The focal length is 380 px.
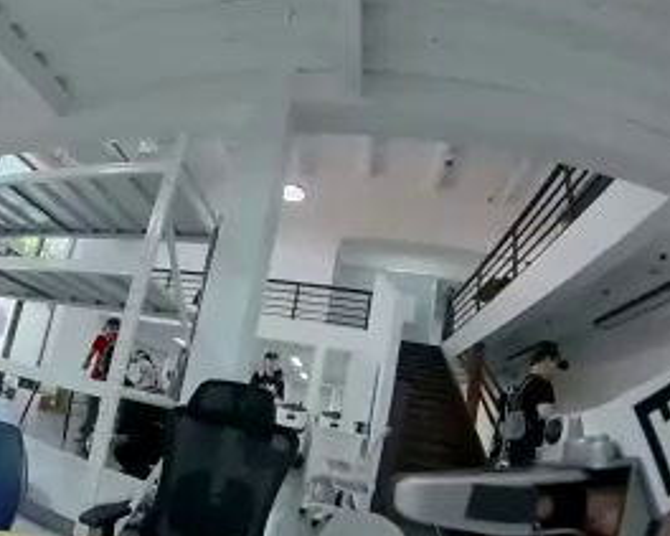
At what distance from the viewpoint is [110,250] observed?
4.258m

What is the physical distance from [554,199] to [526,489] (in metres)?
4.929

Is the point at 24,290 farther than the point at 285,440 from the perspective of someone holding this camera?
Yes

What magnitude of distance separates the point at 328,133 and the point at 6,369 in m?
2.044

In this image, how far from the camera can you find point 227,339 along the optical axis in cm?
158.5

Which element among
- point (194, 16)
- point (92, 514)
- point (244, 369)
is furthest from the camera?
point (194, 16)

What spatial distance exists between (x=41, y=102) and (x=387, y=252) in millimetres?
5669

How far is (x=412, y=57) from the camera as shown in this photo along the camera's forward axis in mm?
2119

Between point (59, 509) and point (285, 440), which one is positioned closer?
point (59, 509)

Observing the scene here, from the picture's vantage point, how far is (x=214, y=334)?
159.3 centimetres

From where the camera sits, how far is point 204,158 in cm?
447.5

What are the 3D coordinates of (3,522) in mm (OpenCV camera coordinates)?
(-992, 744, 716)

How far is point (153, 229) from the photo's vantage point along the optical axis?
1.269 m

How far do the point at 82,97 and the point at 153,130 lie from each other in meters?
0.823

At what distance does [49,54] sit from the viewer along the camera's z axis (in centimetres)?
202.8

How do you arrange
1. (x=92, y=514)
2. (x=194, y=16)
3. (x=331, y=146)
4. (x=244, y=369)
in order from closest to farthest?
1. (x=92, y=514)
2. (x=244, y=369)
3. (x=194, y=16)
4. (x=331, y=146)

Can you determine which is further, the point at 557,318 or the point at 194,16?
the point at 557,318

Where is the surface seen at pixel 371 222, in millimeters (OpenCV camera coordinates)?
(620, -771, 6724)

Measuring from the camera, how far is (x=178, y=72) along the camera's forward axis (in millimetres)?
2288

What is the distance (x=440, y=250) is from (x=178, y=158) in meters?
5.997

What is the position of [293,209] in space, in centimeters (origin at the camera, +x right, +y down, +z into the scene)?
(-71.4, -103.6, 687.5)

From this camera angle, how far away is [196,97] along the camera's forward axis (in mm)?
2272

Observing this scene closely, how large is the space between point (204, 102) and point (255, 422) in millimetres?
1909
